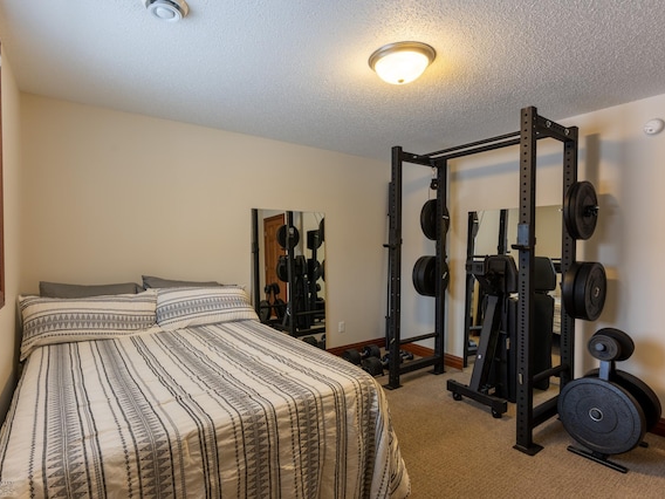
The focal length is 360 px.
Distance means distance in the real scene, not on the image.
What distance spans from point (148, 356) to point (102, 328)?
0.53m

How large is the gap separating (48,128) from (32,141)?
137 millimetres

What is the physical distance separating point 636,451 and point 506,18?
103 inches

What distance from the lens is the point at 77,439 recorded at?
1055 millimetres

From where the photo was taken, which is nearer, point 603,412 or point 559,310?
point 603,412

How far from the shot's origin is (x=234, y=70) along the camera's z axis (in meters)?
2.06

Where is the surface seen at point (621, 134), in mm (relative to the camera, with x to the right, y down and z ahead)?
(2070, -829, 2658)

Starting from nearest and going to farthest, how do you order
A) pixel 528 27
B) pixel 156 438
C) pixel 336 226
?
pixel 156 438 < pixel 528 27 < pixel 336 226

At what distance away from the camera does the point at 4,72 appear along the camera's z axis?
1.80 m

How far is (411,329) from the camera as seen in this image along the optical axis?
4291 millimetres

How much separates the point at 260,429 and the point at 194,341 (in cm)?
106

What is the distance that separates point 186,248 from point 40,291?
103 cm

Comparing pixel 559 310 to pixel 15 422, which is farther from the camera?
pixel 559 310

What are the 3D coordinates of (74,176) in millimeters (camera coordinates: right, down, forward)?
(-1872, -531, 2534)

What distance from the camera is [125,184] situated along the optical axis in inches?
107

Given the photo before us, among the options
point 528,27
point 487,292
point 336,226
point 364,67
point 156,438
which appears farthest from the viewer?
point 336,226

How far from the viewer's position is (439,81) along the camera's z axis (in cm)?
225

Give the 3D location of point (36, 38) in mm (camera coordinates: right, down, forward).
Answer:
(-1454, -1040, 1713)

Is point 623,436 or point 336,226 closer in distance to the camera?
point 623,436

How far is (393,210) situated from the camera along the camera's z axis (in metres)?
3.13

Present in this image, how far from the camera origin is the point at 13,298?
2.04 meters

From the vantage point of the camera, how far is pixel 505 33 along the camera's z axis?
1735 millimetres

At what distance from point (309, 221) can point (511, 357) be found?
221 cm
